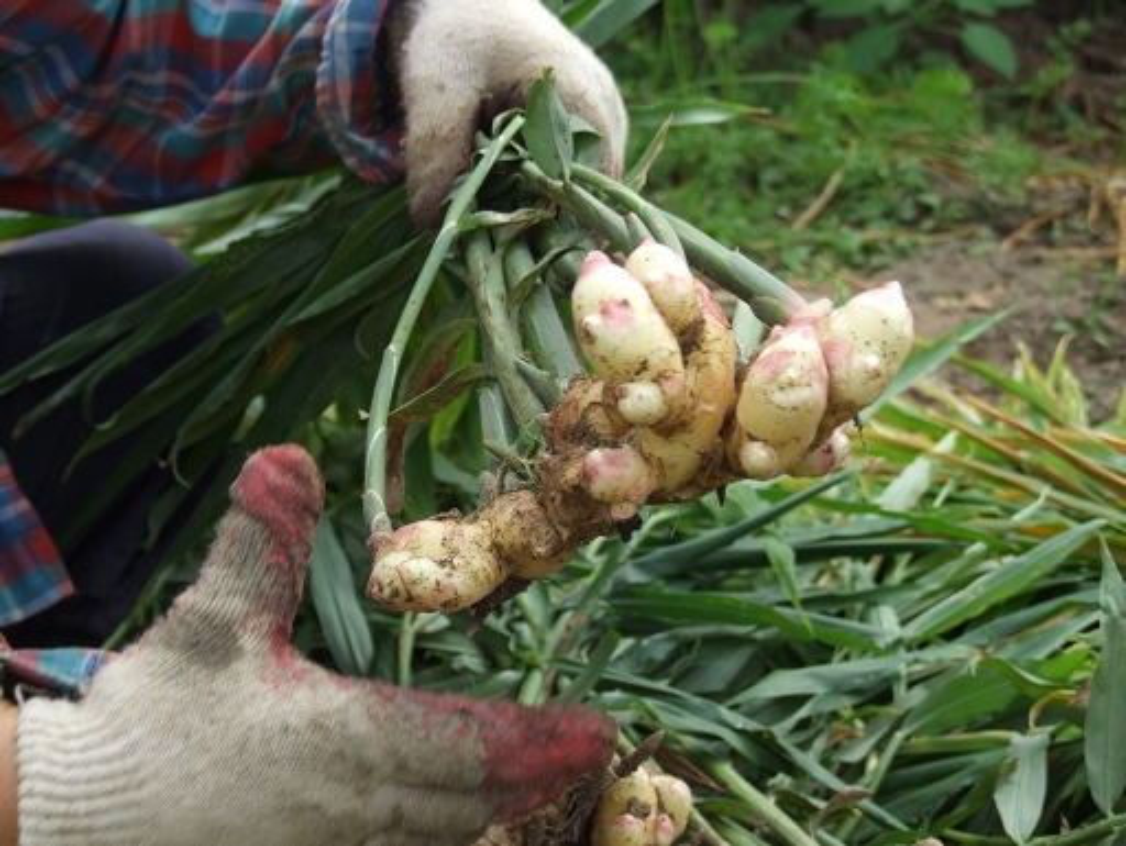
The estimated depth of the white work glove at (278, 719) from the camera is 725 millimeters.
The green plant stem at (407, 328) sits 828 millimeters from the camera.
